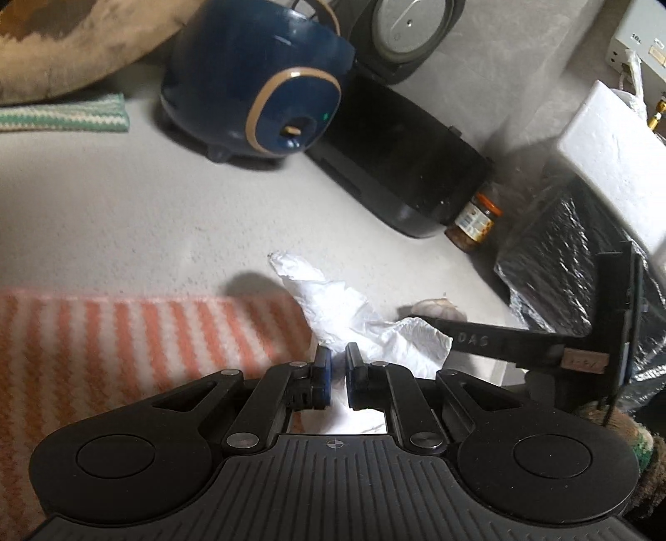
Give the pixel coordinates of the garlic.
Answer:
(433, 308)

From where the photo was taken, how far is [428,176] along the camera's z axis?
0.397 meters

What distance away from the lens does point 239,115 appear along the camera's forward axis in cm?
26.4

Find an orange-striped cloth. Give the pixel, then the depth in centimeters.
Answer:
(124, 341), 13.2 centimeters

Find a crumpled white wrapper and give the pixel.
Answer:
[357,328]

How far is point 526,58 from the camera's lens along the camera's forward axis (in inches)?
19.48

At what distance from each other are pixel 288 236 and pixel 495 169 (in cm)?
58.8

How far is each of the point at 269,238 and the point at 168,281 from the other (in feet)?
0.359

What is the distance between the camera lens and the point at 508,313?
0.498 metres

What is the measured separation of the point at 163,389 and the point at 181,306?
0.056 m

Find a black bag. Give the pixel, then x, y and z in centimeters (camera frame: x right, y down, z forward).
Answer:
(561, 258), at (41.5, -3.0, 45.4)

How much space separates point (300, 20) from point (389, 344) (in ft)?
0.955

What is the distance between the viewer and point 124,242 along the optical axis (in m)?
0.177

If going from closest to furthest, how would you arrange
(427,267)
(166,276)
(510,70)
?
(166,276), (427,267), (510,70)

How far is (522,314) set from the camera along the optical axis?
1.645 feet

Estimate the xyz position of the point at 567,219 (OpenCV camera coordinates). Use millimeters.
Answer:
(420, -99, 435)

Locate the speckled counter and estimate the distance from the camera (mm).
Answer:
(124, 217), 191 mm

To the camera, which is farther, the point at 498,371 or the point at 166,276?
the point at 498,371

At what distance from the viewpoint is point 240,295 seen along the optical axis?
0.202m

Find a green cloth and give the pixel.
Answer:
[62,118]

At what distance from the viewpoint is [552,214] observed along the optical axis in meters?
0.453

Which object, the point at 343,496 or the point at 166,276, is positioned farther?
the point at 166,276

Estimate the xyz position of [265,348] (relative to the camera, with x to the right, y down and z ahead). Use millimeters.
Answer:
(-40, 44, 181)
